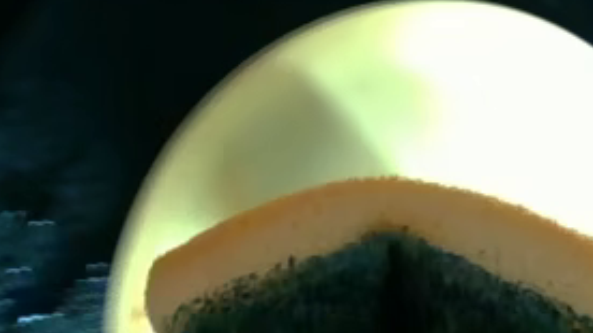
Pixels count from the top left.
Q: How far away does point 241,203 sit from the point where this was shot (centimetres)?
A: 19.5 centimetres or so.
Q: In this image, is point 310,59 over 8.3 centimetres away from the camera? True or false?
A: true
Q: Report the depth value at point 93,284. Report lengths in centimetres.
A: Point 93,284 sits about 19.0 centimetres away.
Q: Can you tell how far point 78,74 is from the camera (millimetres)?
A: The depth is 192 millimetres.
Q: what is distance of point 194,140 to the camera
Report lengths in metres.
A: I'd say 0.197 metres.
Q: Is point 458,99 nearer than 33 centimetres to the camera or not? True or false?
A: true
